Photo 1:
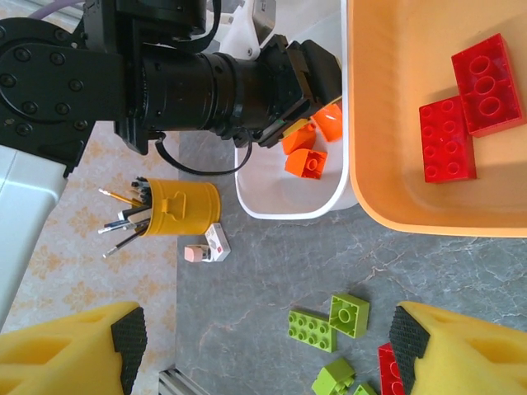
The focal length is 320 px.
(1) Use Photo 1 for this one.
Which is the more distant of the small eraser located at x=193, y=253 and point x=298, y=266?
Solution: The small eraser located at x=193, y=253.
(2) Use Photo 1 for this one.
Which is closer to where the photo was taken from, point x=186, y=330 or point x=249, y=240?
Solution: Point x=249, y=240.
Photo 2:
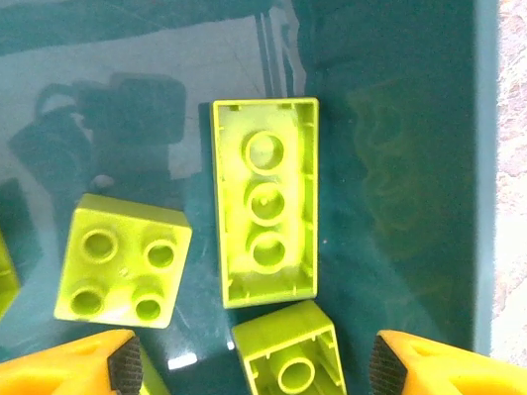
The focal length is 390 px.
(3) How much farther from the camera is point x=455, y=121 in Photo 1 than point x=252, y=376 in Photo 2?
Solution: 11.9 cm.
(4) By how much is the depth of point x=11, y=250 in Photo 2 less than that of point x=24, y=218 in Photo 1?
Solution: 5.8 cm.
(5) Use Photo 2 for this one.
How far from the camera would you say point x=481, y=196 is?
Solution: About 8.2 cm.
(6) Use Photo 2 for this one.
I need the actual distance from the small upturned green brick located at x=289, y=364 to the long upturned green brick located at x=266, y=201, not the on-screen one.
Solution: About 5.4 cm.
